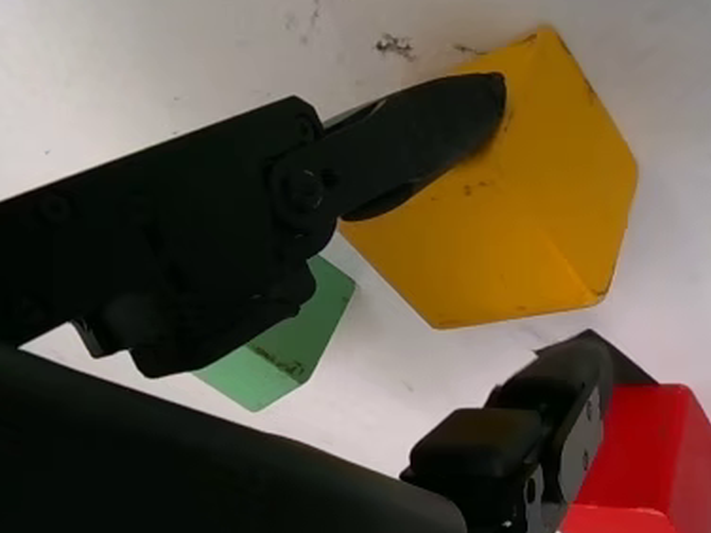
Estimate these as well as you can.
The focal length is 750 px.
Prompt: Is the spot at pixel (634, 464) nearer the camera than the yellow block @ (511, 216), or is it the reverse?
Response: The yellow block @ (511, 216) is closest.

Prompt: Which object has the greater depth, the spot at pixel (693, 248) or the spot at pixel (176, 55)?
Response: The spot at pixel (176, 55) sits farther back.

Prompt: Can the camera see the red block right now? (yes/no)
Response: Yes.

